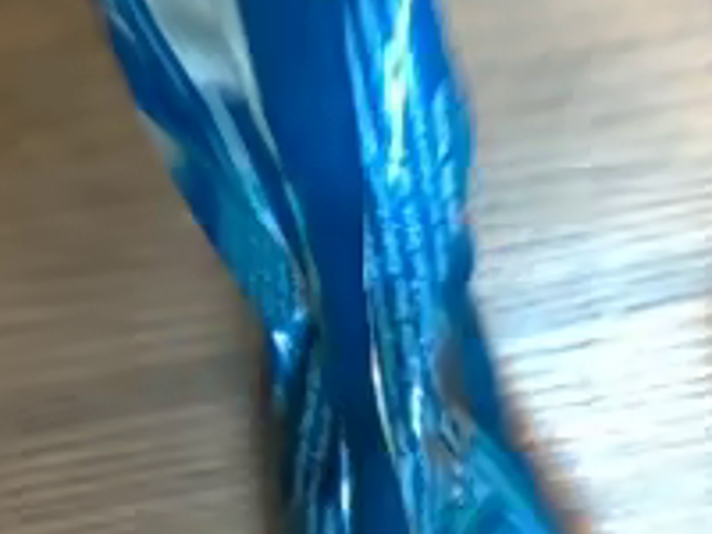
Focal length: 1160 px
> Please determine how far apart pixel (183, 211) and pixel (542, 443) are.
A. 25 centimetres
B. 4 centimetres
C. 14 centimetres
D. 8 centimetres
D.
> How far is pixel (404, 307) to pixel (525, 208)?
A. 7 centimetres
B. 13 centimetres
C. 4 centimetres
C.
> What depth would a depth sensor at the camera report for pixel (646, 51)?
A. 35 centimetres
B. 9 centimetres
C. 17 centimetres
C.
> From the viewpoint of this shot, is pixel (183, 211) under 30 centimetres away?
A. Yes
B. No
A.
> In this picture, how far from the camera is pixel (542, 443)?
A. 12 centimetres
B. 21 centimetres
C. 36 centimetres
D. 7 centimetres
B.
> Determine whether pixel (525, 208) or pixel (404, 307) is closer to the camera.
A. pixel (525, 208)
B. pixel (404, 307)
B.
> Compute the depth of pixel (404, 450) in camera coordinates.
A. 45 centimetres
B. 17 centimetres
C. 28 centimetres
B.
